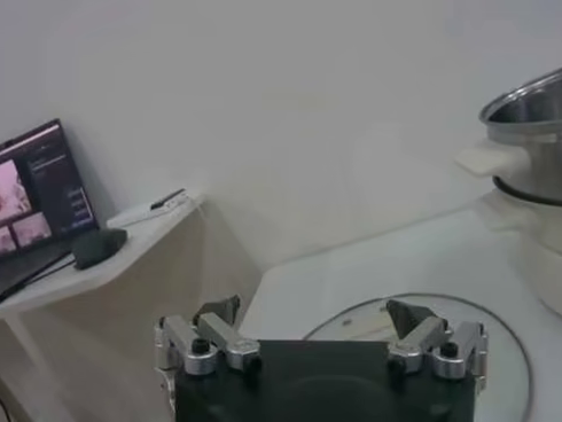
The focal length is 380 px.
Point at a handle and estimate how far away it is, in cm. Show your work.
Pixel: (490, 158)
Endpoints: (455, 158), (529, 158)
Size in the image = 529 - 455 = 74 px
Actual size: about 7.1 cm
Distance = focal length * actual size / size in the image = 380 * 7.1 / 74 = 36.5 cm
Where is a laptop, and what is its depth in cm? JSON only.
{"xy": [16, 188], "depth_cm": 83.8}
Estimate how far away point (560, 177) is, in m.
0.31
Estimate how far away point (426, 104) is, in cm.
67.4
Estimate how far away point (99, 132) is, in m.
0.79
